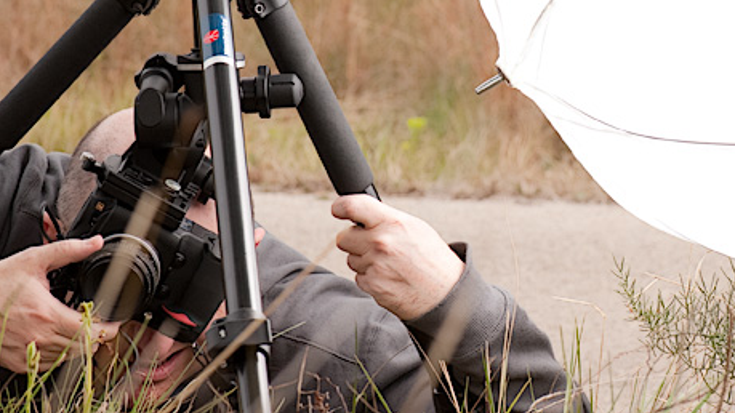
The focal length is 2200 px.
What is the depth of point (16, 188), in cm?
263.6
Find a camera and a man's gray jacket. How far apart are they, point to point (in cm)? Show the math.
Camera: at (148, 242), depth ≈ 209.3 cm
Man's gray jacket: at (300, 303), depth ≈ 256.7 cm
Offset across the image ≈ 13.3 cm
Depth offset = 256.7 - 209.3 = 47.4 cm
Total distance = √(offset across the image² + depth offset²) = √(13.3² + 47.4²) = 49.2 cm
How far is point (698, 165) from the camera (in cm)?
206.4
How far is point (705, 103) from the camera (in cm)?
208.1
